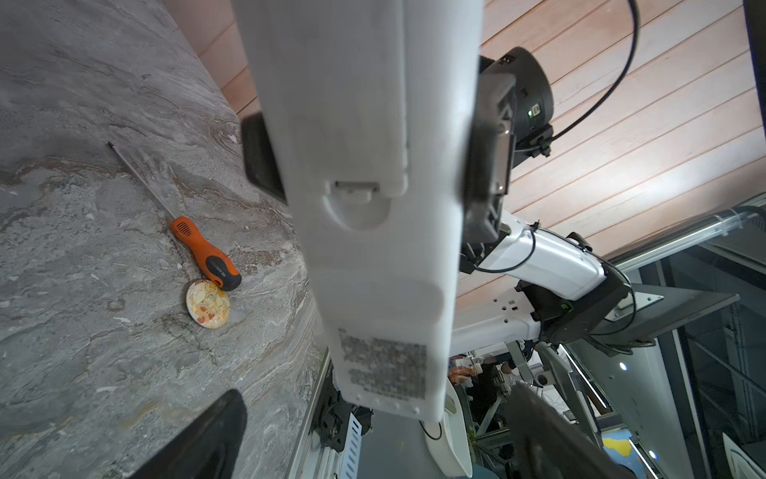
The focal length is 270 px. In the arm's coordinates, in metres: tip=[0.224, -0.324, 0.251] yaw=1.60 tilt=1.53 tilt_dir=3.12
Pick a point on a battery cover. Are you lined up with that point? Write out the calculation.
Battery cover: at (344, 103)
Spot straight below the gripper: (372, 402)
Error right in the image: about -0.076 m
Error up in the image: about 0.002 m
Image right, in the arm's axes = (cos(yaw), sin(yaw)) = (cos(1.60), sin(1.60)) = (-0.029, 1.000)
Image up, in the arm's axes = (-sin(yaw), cos(yaw)) = (-1.000, -0.029)
Move = error right * image right + error up * image up = -0.076 * (-0.029, 1.000) + 0.002 * (-1.000, -0.029) = (0.000, -0.076) m
New position = tip + move = (0.224, -0.324) + (0.000, -0.076) = (0.224, -0.400) m
Distance to move = sqrt(0.000^2 + (-0.076)^2) = 0.076 m
Lined up (within 0.02 m)? 0.076 >= 0.02, so no
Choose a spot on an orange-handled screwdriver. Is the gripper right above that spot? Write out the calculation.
Orange-handled screwdriver: at (202, 253)
Spot straight below the gripper: (372, 402)
Error right in the image: about -0.048 m
Error up in the image: about 0.224 m
Image right, in the arm's axes = (cos(yaw), sin(yaw)) = (cos(1.60), sin(1.60)) = (-0.029, 1.000)
Image up, in the arm's axes = (-sin(yaw), cos(yaw)) = (-1.000, -0.029)
Move = error right * image right + error up * image up = -0.048 * (-0.029, 1.000) + 0.224 * (-1.000, -0.029) = (-0.223, -0.054) m
New position = tip + move = (0.224, -0.324) + (-0.223, -0.054) = (0.001, -0.378) m
Distance to move = sqrt((-0.223)^2 + (-0.054)^2) = 0.229 m
Lined up (within 0.02 m)? 0.229 >= 0.02, so no
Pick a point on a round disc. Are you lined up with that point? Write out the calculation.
Round disc: at (207, 303)
Spot straight below the gripper: (372, 402)
Error right in the image: about -0.008 m
Error up in the image: about 0.188 m
Image right, in the arm's axes = (cos(yaw), sin(yaw)) = (cos(1.60), sin(1.60)) = (-0.029, 1.000)
Image up, in the arm's axes = (-sin(yaw), cos(yaw)) = (-1.000, -0.029)
Move = error right * image right + error up * image up = -0.008 * (-0.029, 1.000) + 0.188 * (-1.000, -0.029) = (-0.188, -0.013) m
New position = tip + move = (0.224, -0.324) + (-0.188, -0.013) = (0.036, -0.337) m
Distance to move = sqrt((-0.188)^2 + (-0.013)^2) = 0.188 m
Lined up (within 0.02 m)? 0.188 >= 0.02, so no
